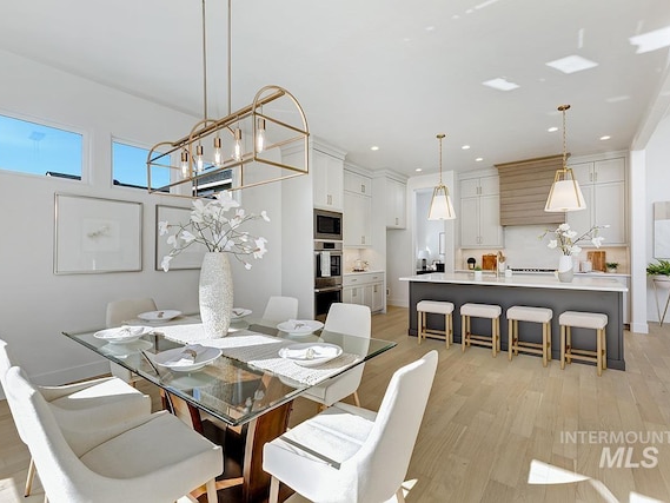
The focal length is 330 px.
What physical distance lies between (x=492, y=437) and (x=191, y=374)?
1.96m

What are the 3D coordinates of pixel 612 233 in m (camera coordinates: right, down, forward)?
(4.50, -0.29, 5.47)

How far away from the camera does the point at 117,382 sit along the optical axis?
74.4 inches

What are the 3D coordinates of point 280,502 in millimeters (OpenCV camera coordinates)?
(-269, 1242, 1637)

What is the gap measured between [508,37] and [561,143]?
3217mm

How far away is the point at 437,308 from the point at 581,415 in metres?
1.91

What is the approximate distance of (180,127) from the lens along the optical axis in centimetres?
392

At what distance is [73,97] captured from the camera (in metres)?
3.11

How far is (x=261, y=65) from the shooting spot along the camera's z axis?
2.90 m

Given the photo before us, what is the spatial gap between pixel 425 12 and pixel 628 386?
355cm

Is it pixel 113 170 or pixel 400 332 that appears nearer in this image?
pixel 113 170

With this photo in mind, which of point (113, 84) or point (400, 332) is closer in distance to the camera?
point (113, 84)

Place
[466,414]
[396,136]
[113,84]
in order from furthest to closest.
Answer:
[396,136], [113,84], [466,414]

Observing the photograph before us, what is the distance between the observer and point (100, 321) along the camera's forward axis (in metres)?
3.27

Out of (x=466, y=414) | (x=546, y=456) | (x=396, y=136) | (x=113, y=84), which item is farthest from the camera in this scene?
(x=396, y=136)

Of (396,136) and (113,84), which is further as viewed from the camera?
(396,136)

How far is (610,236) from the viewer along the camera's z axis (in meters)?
5.49

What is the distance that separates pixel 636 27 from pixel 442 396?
314 cm

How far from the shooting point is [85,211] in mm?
3176

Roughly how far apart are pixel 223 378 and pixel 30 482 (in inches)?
49.6

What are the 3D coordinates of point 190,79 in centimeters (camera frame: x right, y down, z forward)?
(-139, -165, 315)

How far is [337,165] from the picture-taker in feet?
17.2

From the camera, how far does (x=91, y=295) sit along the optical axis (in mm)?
3221
